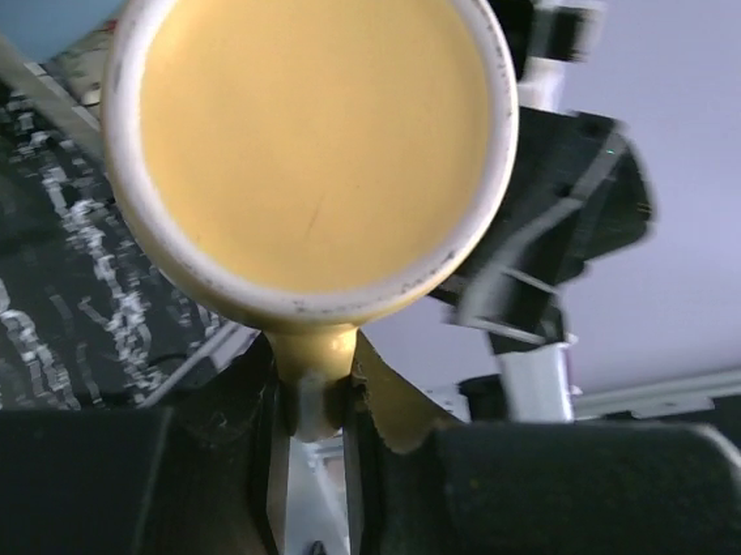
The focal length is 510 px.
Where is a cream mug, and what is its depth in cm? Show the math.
Pixel: (310, 106)
Edges: (159, 268), (484, 0)
Span in pixels = √((484 - 159)² + (268 - 0)²) = 421 px
Real span ≈ 6.3 cm
Depth = focal length × real span / span in pixels = 510 × 6.3 / 421 = 7.6 cm
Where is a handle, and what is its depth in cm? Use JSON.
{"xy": [315, 358], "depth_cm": 9.4}
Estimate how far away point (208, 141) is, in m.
0.075
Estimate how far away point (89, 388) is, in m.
0.475
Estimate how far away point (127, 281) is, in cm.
56.4
